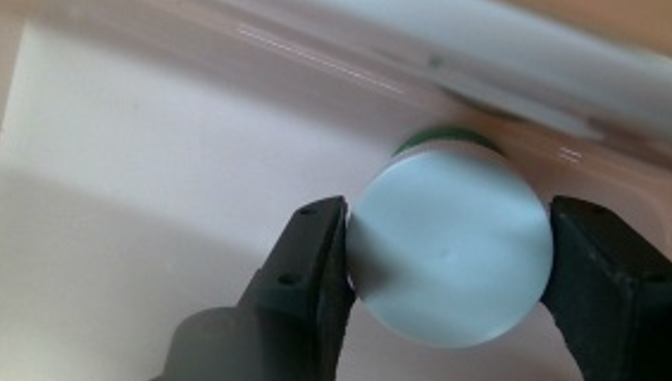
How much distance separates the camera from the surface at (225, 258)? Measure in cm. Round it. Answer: 17
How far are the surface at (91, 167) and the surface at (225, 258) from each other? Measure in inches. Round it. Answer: 2
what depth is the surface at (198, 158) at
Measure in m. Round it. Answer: 0.17
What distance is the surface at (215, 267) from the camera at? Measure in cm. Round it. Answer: 17
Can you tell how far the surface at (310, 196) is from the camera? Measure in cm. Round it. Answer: 16
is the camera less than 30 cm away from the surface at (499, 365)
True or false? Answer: true
